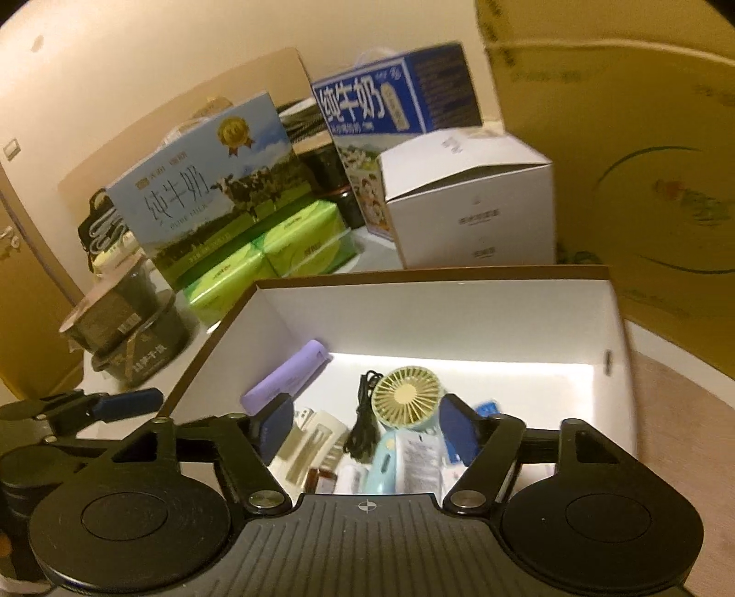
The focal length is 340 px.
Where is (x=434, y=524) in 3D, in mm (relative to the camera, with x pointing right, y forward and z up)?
(12, 51, -36)

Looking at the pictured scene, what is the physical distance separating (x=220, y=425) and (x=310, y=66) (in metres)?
1.820

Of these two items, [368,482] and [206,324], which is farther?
[206,324]

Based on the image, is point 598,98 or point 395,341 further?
point 395,341

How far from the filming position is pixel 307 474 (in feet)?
0.863

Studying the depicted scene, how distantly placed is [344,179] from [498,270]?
391mm

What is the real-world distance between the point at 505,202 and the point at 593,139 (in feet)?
0.347

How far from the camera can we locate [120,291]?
0.429 meters

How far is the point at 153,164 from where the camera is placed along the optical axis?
37.0cm

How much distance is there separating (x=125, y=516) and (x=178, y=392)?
26.1 cm

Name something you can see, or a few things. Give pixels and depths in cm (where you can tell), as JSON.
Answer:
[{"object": "small green handheld fan", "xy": [407, 397], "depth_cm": 28.4}, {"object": "purple case", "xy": [287, 379], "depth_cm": 36.0}, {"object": "black coiled cable", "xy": [363, 423]}]

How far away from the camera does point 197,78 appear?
3.765 ft

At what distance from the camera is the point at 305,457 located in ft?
0.916

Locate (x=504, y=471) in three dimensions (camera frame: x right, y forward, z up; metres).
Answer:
(0.030, 0.066, -0.034)

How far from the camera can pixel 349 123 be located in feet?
1.353

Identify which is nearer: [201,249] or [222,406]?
[222,406]

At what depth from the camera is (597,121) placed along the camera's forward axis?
19.4 centimetres

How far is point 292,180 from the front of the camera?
490 millimetres
